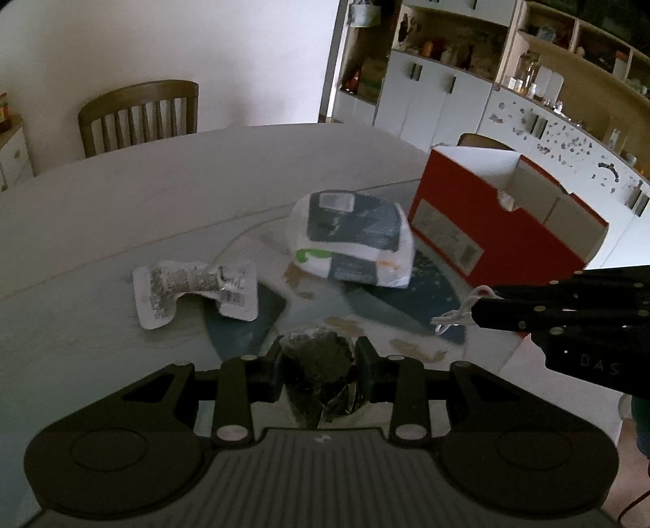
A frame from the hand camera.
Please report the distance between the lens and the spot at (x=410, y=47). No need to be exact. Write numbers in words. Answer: two hundred two centimetres
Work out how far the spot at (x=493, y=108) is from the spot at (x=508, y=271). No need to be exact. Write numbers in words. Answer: one hundred ninety-seven centimetres
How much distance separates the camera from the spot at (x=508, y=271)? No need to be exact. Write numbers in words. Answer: twenty-six centimetres
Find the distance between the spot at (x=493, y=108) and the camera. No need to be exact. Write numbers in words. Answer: one hundred sixty-one centimetres
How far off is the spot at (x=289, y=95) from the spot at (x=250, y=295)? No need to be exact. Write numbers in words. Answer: one hundred twenty centimetres
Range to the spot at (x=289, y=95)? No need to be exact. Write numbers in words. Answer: one hundred fifteen centimetres
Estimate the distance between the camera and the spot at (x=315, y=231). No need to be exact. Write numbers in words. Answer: twenty-seven centimetres
